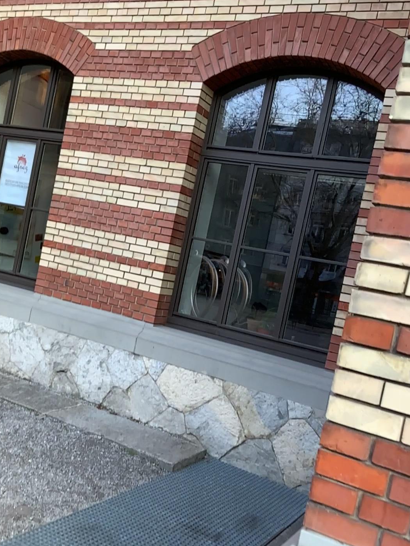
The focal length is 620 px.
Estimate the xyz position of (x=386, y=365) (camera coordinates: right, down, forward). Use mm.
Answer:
(444, 228, 1531)

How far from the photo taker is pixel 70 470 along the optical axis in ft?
14.2

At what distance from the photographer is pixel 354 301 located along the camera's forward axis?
1.58 metres

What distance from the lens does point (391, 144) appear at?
5.12 ft

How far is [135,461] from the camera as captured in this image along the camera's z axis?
4.76 m

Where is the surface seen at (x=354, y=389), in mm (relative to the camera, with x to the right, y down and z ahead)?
(376, 294, 1570)

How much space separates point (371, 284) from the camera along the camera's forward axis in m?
1.56

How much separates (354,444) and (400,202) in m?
0.61

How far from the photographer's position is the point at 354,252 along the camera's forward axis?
162cm

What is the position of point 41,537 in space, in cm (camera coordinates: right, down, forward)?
(-89, 144, 333)

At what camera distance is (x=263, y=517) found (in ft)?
13.9

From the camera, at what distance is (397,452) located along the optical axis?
4.90ft

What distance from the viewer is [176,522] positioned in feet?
12.8
